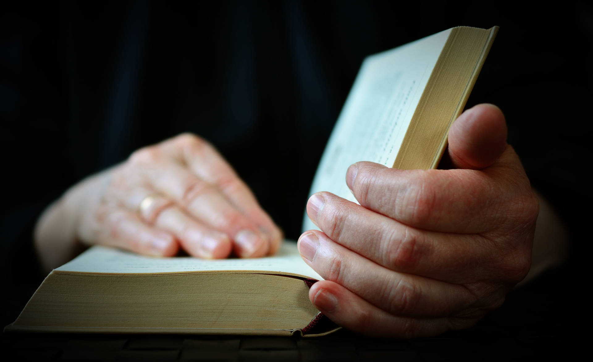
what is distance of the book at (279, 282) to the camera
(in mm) 165
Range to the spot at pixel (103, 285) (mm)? 162
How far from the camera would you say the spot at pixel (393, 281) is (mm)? 160
